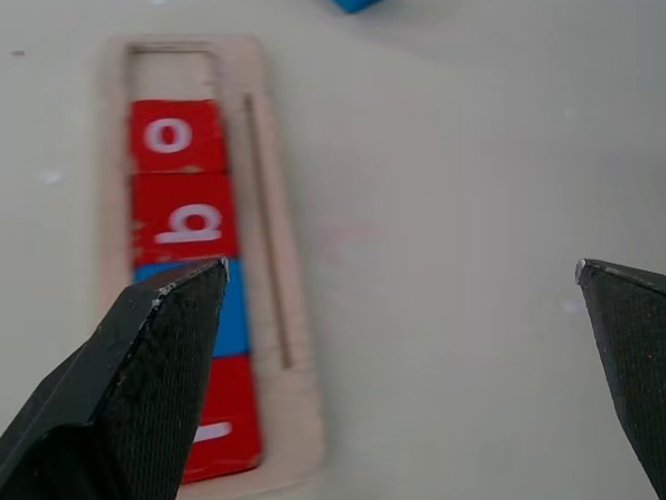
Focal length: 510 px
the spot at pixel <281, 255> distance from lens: 171 mm
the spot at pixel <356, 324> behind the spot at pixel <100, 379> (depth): 107 mm
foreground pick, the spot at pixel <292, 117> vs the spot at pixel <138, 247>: the spot at pixel <138, 247>
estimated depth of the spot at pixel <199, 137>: 177 mm
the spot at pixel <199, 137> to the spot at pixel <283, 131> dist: 33 mm
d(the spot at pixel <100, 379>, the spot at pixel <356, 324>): 113 mm
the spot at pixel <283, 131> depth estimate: 194 mm
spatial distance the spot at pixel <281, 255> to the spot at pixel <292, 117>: 59 mm
